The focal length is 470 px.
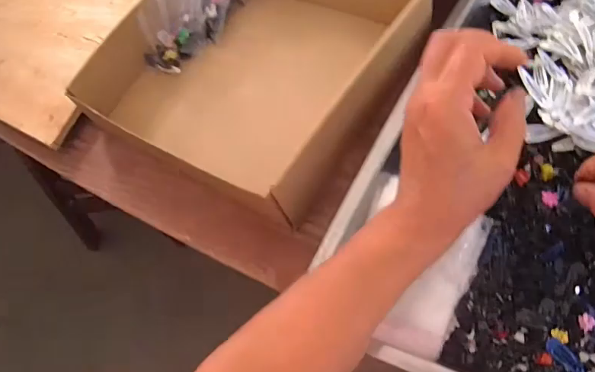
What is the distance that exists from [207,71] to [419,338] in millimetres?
400

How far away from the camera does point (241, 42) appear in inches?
22.32

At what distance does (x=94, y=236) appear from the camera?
45.67 inches

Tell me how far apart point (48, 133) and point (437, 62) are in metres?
0.481

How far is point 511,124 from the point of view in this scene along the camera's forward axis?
0.882 feet

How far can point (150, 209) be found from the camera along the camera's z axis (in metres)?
0.489

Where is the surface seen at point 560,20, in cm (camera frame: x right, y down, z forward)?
(25.8, -18.6, 41.6)

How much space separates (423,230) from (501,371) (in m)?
0.144

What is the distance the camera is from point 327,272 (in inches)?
11.45

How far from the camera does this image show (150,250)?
6.523 feet

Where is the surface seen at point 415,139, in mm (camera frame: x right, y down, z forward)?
(68, -28, 270)

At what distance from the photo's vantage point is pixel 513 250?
34.8 cm

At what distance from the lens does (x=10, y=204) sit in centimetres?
167.5

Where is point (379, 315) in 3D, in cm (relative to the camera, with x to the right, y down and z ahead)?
(5.1, 8.1, 28.6)

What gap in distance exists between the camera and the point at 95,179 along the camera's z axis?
0.526 m
